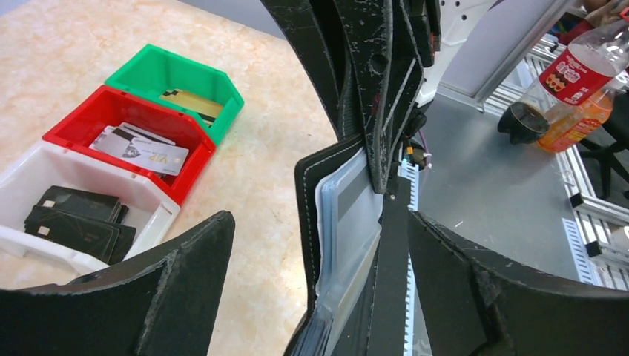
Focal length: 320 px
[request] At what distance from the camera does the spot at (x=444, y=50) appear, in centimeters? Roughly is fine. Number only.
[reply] 44
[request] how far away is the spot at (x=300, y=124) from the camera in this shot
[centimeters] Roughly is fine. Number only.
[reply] 64
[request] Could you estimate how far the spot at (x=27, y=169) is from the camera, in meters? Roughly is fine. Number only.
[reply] 0.38
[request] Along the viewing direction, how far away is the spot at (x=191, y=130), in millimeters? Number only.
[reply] 488
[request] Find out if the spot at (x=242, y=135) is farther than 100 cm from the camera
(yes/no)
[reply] No
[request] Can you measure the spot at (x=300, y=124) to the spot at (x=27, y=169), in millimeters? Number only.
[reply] 419
